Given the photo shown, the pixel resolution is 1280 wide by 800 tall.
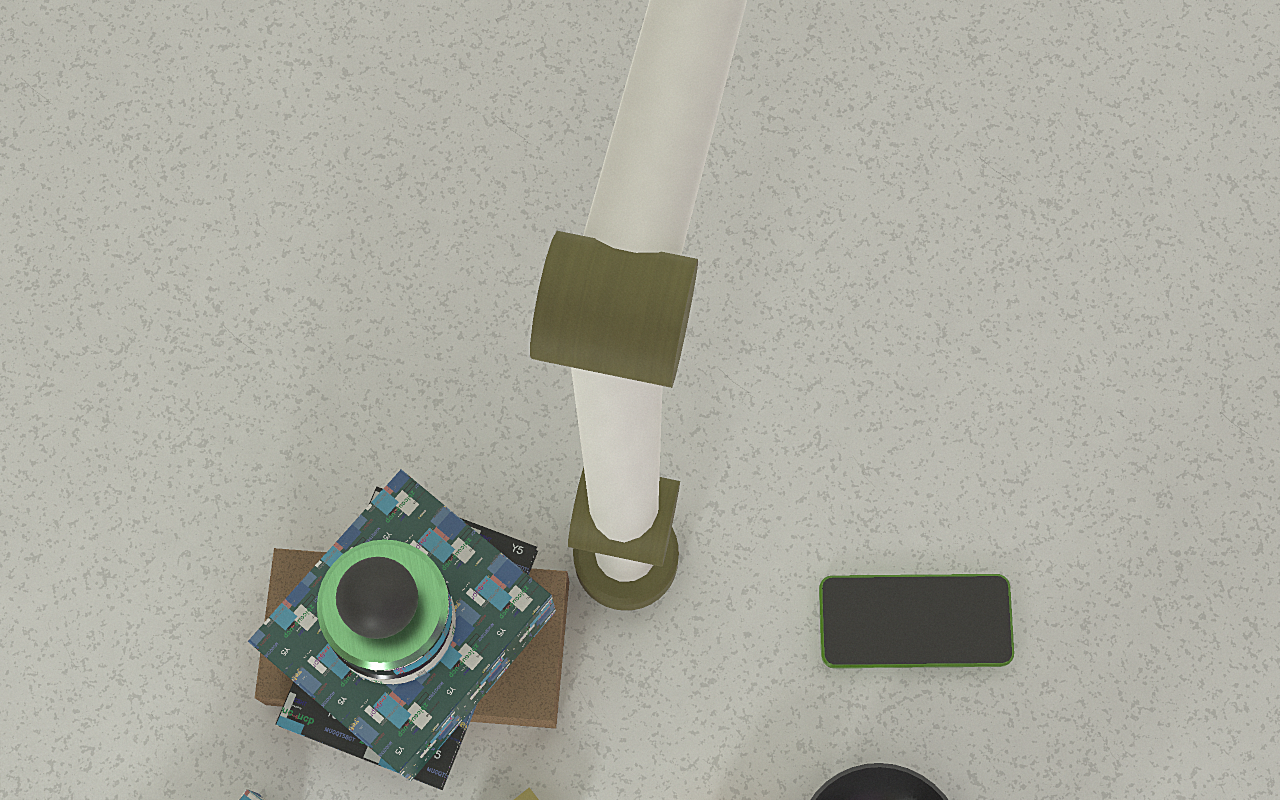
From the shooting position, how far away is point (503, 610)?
1.348 meters

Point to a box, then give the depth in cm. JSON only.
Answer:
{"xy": [472, 655], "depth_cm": 134.0}

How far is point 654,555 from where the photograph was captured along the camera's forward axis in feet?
4.304

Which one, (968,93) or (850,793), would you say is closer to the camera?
(850,793)

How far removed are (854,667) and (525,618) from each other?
27.0 cm

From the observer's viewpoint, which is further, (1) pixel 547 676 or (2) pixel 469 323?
(2) pixel 469 323

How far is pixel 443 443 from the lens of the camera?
1.519 metres

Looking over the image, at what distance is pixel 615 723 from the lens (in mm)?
1463

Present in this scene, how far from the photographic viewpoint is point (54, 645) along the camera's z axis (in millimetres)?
1478

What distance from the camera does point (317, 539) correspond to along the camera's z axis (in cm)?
149.9

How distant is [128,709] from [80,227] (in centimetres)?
38.3

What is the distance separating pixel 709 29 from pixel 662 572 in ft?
1.988

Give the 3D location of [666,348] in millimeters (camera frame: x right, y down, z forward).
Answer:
(12, -22, 865)

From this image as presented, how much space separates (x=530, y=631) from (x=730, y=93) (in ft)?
1.584

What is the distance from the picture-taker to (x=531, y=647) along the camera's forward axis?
143.1 centimetres

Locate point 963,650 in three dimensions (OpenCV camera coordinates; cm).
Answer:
(23.9, 18.5, 146.9)

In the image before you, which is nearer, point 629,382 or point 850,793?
point 629,382

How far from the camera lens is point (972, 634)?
1472mm

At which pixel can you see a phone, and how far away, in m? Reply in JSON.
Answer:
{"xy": [916, 621], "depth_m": 1.474}
